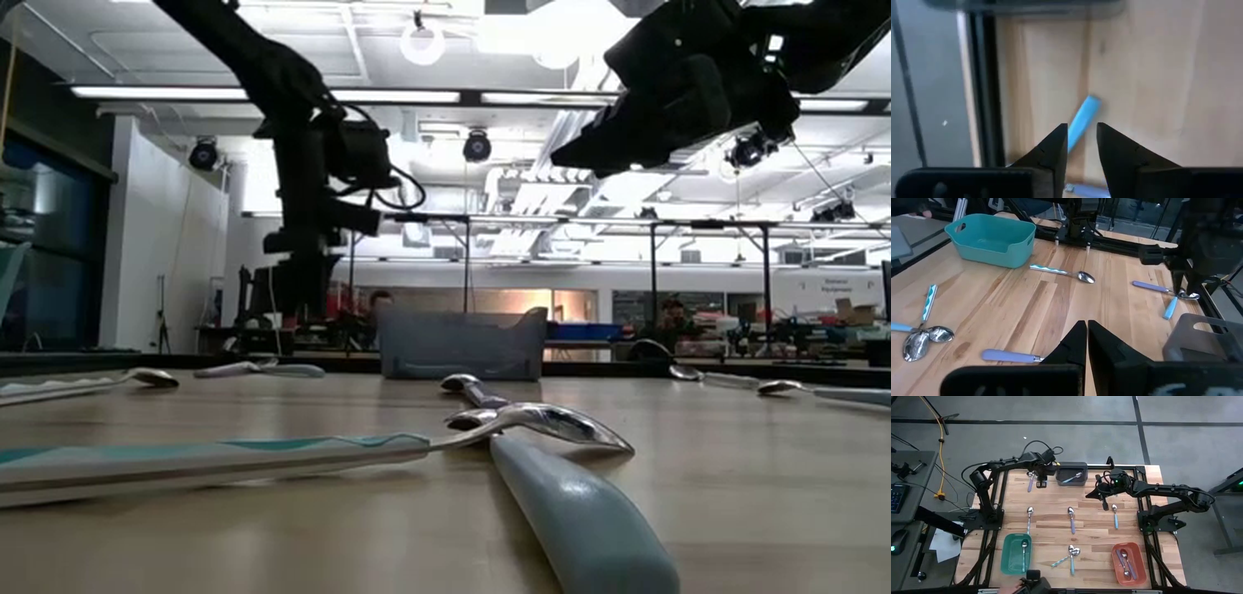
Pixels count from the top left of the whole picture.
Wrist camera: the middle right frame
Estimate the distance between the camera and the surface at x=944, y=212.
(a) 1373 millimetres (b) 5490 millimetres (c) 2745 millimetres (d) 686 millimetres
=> d
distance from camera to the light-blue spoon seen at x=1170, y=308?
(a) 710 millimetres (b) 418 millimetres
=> b
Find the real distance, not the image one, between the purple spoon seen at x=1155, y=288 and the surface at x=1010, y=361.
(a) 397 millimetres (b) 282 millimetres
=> a
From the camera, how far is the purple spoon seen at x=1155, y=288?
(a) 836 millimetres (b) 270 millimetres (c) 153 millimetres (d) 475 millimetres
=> d
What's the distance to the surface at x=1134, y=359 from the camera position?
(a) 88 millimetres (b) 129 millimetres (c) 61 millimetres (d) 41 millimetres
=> c
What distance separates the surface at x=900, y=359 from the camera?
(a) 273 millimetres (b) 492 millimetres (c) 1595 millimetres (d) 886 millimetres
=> a
